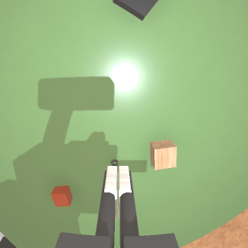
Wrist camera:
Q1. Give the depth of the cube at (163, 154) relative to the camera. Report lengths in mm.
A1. 299 millimetres.

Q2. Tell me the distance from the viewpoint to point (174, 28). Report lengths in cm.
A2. 28.5 centimetres.

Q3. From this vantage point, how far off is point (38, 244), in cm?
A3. 40.1 centimetres.

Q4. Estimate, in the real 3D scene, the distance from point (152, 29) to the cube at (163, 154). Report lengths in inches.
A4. 8.9 inches.

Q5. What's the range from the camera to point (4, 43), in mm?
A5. 270 millimetres.

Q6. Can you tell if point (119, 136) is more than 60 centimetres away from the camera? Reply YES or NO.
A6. NO.

